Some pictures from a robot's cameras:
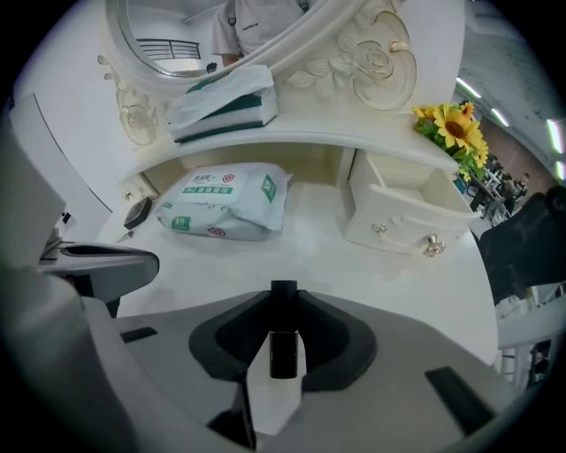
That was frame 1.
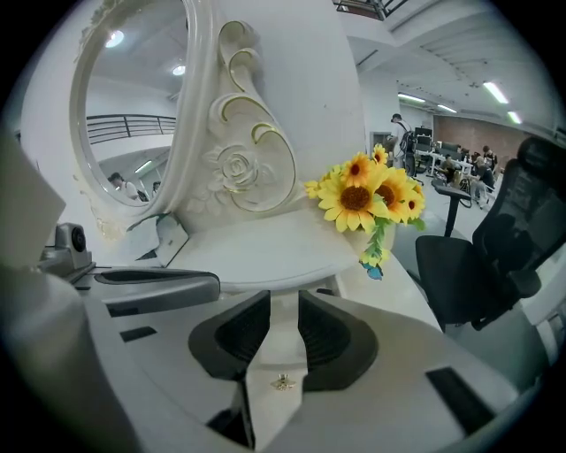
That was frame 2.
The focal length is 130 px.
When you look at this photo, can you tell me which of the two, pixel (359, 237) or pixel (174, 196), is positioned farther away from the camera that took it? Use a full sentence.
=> Of the two, pixel (359, 237) and pixel (174, 196), the farther is pixel (174, 196).
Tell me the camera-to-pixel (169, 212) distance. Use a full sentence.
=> Pixel (169, 212) has a depth from the camera of 20.8 cm.
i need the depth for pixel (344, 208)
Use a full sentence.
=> From where the picture was taken, pixel (344, 208) is about 15.5 cm away.
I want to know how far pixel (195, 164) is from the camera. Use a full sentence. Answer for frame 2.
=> Pixel (195, 164) appears at a camera distance of 17.6 cm.
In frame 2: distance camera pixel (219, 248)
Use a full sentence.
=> Along the camera's viewing axis, pixel (219, 248) is 19.4 cm out.
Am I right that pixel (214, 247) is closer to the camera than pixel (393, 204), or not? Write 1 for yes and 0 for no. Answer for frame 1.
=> 0
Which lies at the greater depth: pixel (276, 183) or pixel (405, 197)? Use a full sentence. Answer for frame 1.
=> Between pixel (276, 183) and pixel (405, 197), the object deeper in the scene is pixel (276, 183).
